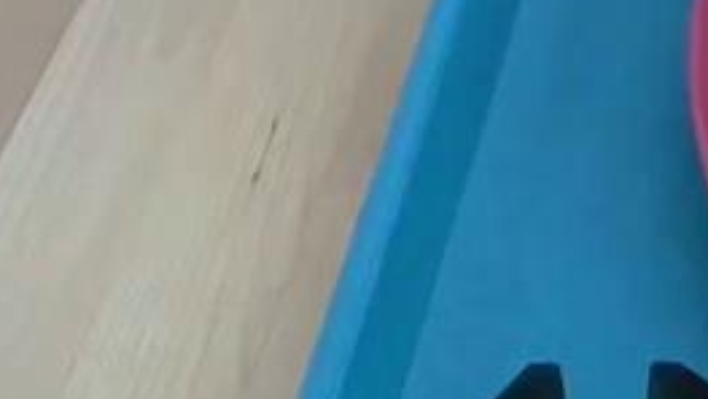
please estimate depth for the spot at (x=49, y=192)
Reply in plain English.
Roughly 27.8 cm.
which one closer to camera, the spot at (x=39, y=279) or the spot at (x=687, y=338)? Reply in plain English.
It's the spot at (x=687, y=338).
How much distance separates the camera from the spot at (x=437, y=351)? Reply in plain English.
24.0 cm or so.
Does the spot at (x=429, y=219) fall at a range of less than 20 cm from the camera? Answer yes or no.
No.
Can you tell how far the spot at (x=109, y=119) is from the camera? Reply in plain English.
Depth: 28.6 cm.
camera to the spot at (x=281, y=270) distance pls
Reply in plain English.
Roughly 25.6 cm.
